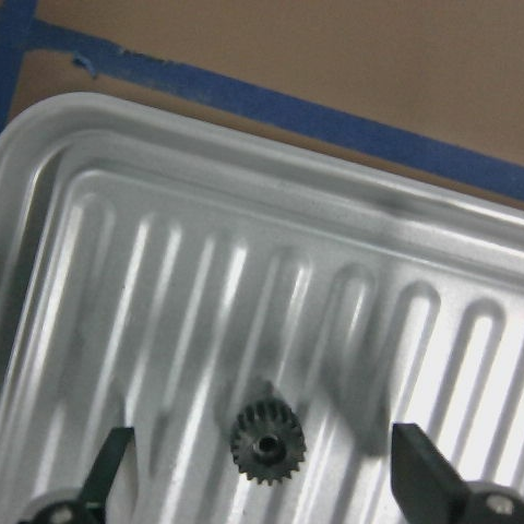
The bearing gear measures 2.1 centimeters across.
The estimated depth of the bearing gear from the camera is 14.7 centimeters.
